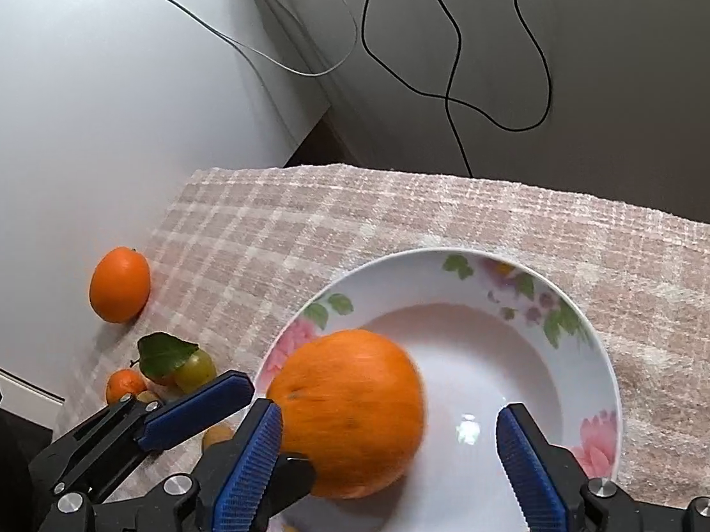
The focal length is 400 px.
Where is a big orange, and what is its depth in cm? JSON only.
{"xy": [348, 410], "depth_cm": 13.9}
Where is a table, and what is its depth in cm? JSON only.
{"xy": [703, 350], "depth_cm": 14.8}
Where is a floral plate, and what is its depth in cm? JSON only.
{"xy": [587, 343], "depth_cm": 14.6}
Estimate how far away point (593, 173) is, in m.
0.499
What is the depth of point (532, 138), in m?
0.501
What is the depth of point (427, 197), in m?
0.264
